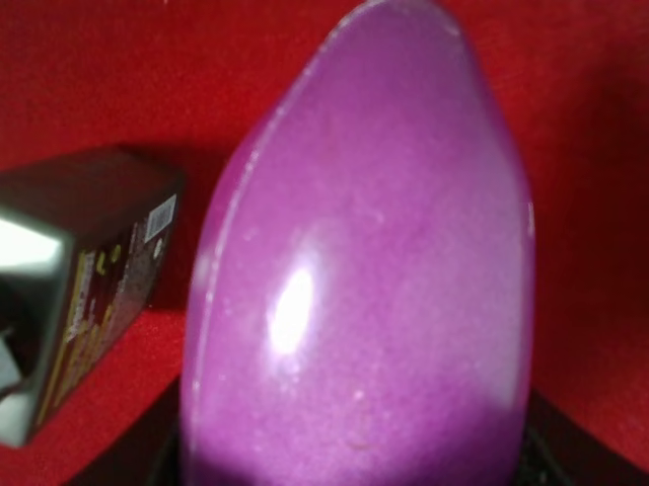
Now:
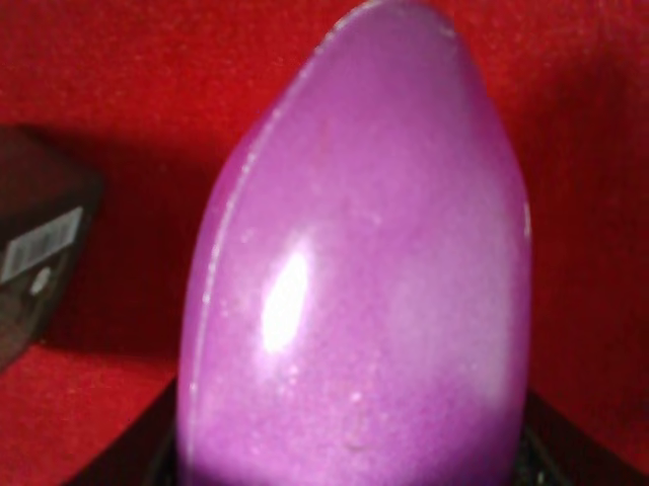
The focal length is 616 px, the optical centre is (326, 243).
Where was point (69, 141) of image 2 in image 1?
[156, 151]
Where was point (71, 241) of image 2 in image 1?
[171, 220]
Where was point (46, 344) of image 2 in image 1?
[153, 308]
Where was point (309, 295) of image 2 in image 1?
moved
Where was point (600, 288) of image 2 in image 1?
[549, 197]
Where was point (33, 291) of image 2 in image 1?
[154, 256]
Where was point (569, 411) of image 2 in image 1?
[543, 292]
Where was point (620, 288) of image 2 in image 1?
[562, 194]
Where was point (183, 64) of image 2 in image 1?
[232, 83]
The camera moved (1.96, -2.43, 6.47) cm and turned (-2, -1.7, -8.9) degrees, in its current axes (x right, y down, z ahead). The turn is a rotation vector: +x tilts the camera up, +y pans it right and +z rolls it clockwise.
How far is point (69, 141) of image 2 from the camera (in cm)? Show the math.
In image 1: (156, 151)
Lens distortion: small
Without the rotation = (156, 151) rotated by (2, 1.7, 8.9) degrees = (192, 106)
Shift in x = 192 - 69 = 123 px
Pixels from centre = 192 - 326 = -134 px
Depth = (focal length * move right - pixels from centre * move ahead) / shift = (616 * 1.96 - (-134) * 6.47) / 123 = (1207.36 - (-866.98)) / 123 = 2074.34 / 123 = 16.9 cm
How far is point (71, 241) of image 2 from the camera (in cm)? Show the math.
In image 1: (171, 220)
Lens distortion: small
Without the rotation = (171, 220) rotated by (2, 1.7, 8.9) degrees = (197, 177)
Shift in x = 197 - 71 = 126 px
Pixels from centre = 197 - 326 = -129 px
Depth = (focal length * move right - pixels from centre * move ahead) / shift = (616 * 1.96 - (-129) * 6.47) / 126 = (1207.36 - (-834.63)) / 126 = 2041.99 / 126 = 16.2 cm
